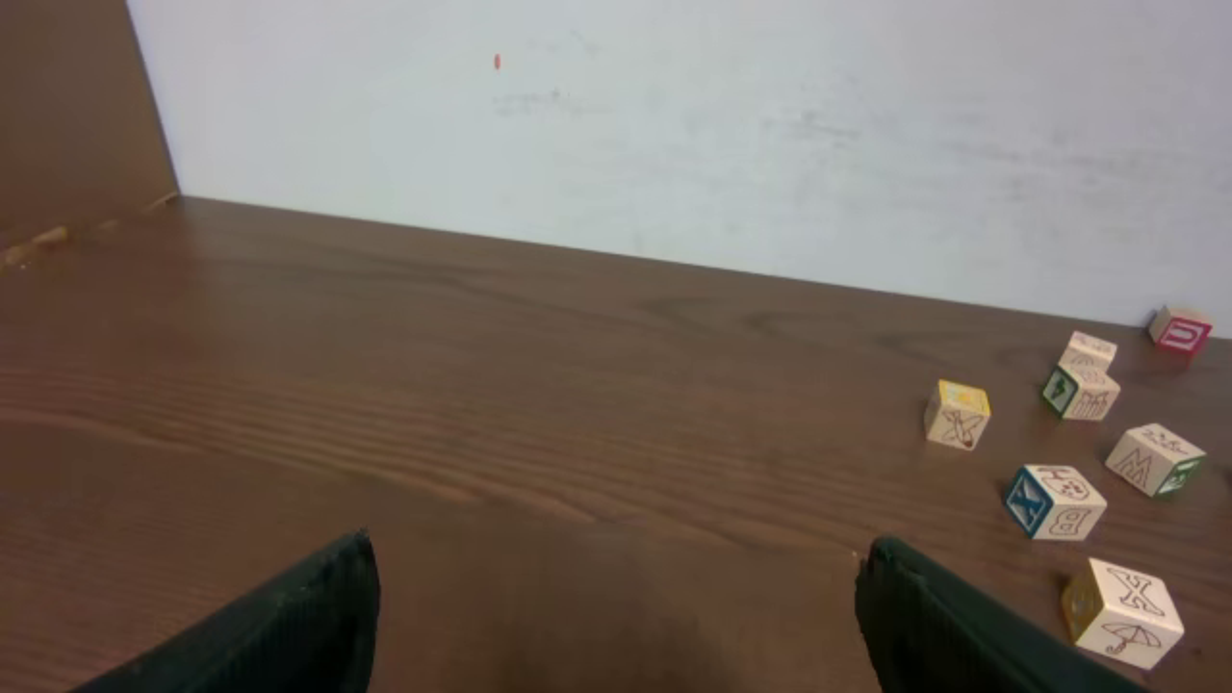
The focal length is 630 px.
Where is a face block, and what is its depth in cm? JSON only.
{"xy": [1152, 459], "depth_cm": 37.3}
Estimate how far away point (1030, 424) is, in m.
0.434
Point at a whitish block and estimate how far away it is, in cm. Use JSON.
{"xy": [1119, 607], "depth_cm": 26.6}
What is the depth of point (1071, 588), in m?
0.297
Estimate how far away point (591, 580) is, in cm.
29.4
